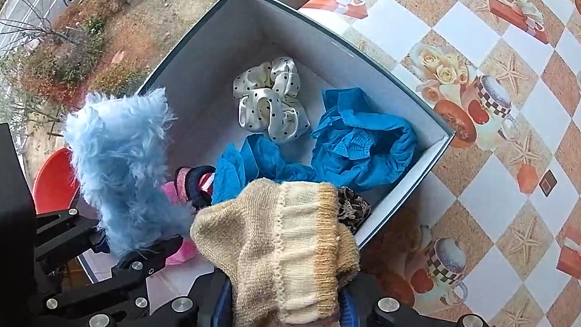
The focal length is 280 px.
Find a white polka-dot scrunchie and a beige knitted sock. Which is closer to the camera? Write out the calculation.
White polka-dot scrunchie: at (272, 100), depth: about 21.7 cm
Beige knitted sock: at (284, 254), depth: about 8.9 cm
Depths: 8.9 < 21.7
Closer: beige knitted sock
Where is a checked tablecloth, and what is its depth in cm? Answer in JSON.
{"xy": [514, 121], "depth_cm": 22.3}
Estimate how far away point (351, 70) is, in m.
0.203
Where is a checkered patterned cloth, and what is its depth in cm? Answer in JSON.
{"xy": [514, 94], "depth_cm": 22.3}
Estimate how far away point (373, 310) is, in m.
0.076
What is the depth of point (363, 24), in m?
0.266
